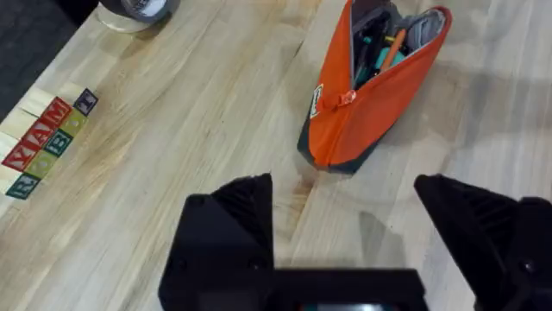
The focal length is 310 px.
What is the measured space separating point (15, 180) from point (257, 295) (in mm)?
381

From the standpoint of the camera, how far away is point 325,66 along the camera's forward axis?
1.176 ft

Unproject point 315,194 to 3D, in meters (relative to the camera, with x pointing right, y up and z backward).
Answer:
(0.048, -0.041, -0.361)

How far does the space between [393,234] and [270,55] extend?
0.277 meters

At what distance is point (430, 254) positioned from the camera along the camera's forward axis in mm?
333

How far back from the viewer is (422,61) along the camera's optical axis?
1.055 feet

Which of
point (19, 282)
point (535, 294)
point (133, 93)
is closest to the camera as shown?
point (535, 294)

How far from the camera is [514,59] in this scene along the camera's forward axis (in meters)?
0.418

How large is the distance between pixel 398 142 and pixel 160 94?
1.017ft

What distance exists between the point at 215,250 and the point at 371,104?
247mm

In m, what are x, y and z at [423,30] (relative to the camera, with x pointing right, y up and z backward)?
(0.177, 0.151, -0.372)

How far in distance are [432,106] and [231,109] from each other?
25.5 centimetres

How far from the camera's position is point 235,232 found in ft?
0.396

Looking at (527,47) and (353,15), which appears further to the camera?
(527,47)

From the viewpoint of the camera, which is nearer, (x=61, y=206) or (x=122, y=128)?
(x=61, y=206)

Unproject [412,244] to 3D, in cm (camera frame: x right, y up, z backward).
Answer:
(15.0, -9.2, -33.8)

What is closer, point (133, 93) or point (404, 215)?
point (404, 215)

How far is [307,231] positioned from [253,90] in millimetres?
194

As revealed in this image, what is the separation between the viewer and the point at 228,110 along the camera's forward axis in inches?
15.95

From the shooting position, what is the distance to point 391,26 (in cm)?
40.8

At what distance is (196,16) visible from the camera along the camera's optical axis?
0.464 m

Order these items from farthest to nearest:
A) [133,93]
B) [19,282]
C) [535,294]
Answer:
[133,93] → [19,282] → [535,294]

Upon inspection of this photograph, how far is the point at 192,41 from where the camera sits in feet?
1.468
